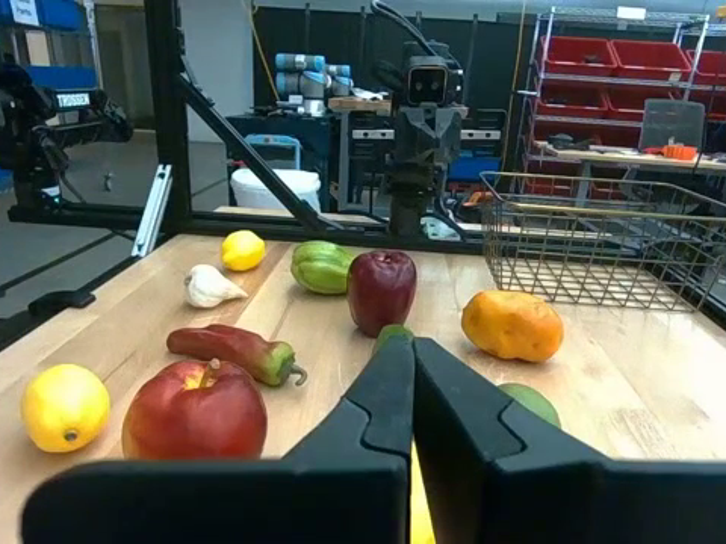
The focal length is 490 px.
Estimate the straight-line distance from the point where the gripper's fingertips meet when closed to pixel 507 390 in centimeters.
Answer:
26.1

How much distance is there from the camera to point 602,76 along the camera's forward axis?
380.7cm

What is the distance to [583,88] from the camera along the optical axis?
3855 mm

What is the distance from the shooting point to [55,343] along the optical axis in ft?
1.47

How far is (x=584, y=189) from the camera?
3.39 meters

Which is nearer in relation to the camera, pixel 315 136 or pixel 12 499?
pixel 12 499

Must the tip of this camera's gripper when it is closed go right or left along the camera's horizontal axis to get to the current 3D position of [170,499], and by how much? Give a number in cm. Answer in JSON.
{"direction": "left", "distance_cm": 2.6}

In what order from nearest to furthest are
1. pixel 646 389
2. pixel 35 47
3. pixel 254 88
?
pixel 646 389
pixel 35 47
pixel 254 88

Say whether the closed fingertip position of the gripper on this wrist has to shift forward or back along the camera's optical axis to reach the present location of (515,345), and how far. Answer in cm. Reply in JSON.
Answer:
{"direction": "forward", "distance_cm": 33.4}

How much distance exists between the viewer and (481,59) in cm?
407.0

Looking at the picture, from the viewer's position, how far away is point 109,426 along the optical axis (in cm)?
34.7

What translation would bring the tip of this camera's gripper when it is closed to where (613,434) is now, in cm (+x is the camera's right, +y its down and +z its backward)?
(17.8, 10.4, -25.8)

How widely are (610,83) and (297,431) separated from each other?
428.6 centimetres

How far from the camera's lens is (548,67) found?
380.6 centimetres

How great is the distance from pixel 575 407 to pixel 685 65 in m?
4.44

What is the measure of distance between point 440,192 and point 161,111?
0.42 m

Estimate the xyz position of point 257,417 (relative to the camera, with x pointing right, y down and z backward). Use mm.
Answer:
(-59, 82, -275)

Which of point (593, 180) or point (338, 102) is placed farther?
point (593, 180)

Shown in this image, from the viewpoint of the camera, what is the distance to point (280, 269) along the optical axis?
0.65 m

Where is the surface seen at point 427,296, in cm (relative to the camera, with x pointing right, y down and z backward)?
(7.8, 3.0, -59.3)

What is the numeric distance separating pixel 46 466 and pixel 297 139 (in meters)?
2.44

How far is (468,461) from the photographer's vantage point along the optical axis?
6.7cm

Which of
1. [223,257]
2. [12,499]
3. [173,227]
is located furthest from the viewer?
[173,227]

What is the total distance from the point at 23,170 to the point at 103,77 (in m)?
4.40

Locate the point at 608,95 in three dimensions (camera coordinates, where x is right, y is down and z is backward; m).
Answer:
(1.951, -1.399, -3.857)

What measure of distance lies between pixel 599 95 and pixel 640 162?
47.73 inches

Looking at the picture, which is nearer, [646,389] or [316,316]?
[646,389]
